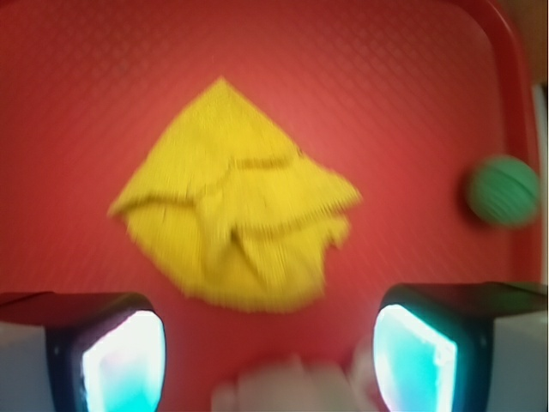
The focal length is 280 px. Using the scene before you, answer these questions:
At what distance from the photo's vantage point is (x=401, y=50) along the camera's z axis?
191 mm

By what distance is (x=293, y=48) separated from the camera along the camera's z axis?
0.603 ft

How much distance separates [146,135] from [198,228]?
0.07 meters

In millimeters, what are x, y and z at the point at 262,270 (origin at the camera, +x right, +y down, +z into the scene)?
(1, 36, 171)

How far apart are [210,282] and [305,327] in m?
0.07

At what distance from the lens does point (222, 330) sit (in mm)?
173

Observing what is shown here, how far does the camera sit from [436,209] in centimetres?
19.2

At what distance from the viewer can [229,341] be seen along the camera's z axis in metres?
0.17

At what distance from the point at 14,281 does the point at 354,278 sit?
21.5cm

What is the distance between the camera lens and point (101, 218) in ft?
0.55

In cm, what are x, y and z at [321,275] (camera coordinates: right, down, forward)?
(3.8, 4.1, 17.9)

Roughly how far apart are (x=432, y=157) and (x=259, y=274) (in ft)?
0.47

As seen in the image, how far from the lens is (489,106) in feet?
0.64

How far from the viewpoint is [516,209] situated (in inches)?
6.28

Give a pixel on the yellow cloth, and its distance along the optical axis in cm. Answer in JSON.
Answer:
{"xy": [236, 220], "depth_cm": 16.7}
